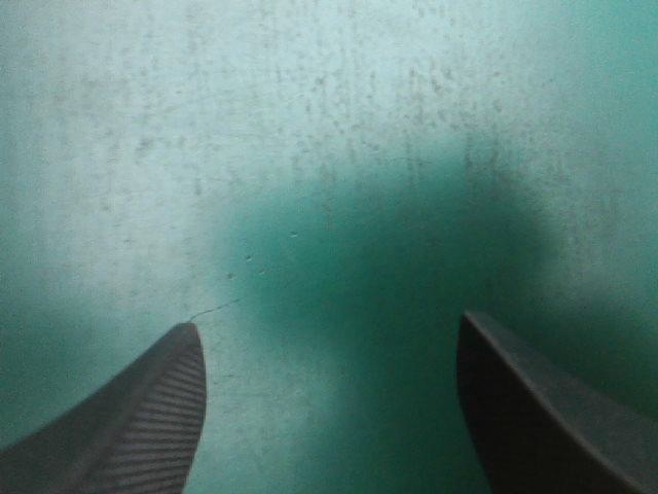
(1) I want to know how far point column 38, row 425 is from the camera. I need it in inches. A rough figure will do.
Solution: 8 in
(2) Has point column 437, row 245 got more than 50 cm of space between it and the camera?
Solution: no
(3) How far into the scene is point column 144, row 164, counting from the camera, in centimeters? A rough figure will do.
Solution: 24 cm
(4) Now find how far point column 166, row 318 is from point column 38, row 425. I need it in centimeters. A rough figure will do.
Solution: 6 cm
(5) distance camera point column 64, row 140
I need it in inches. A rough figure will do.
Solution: 9 in
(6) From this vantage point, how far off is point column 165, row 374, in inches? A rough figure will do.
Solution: 4 in
